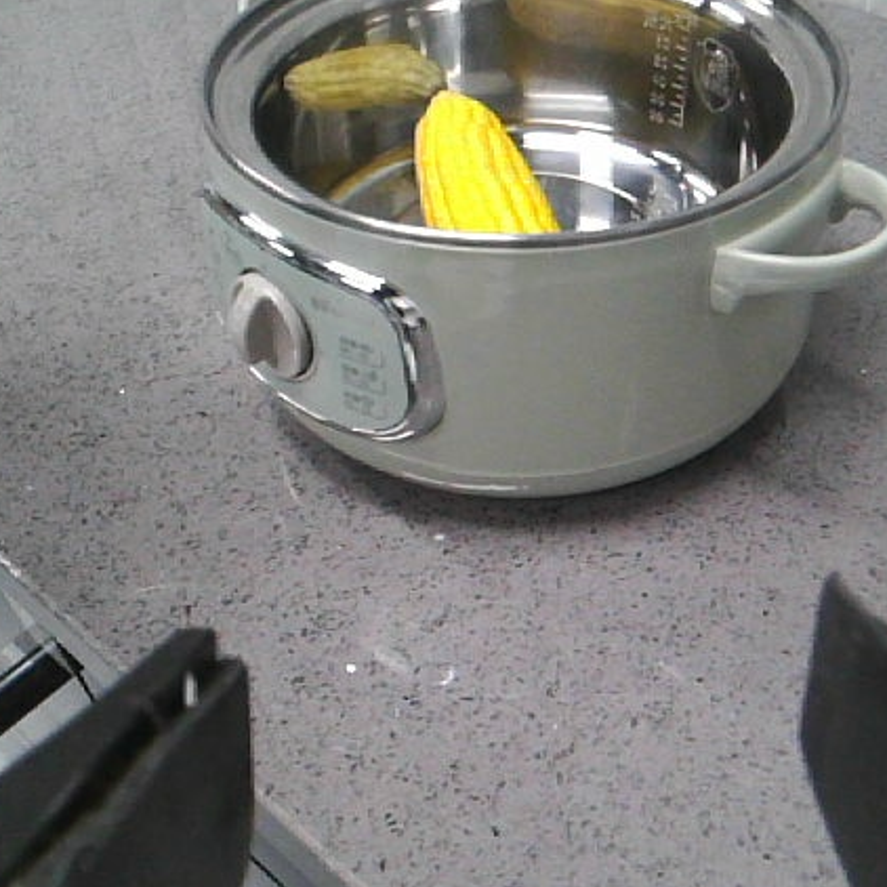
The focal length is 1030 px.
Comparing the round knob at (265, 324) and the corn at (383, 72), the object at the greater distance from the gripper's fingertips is the corn.
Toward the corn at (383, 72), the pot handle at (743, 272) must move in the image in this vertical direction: up.
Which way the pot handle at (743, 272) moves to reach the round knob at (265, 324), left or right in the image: left.
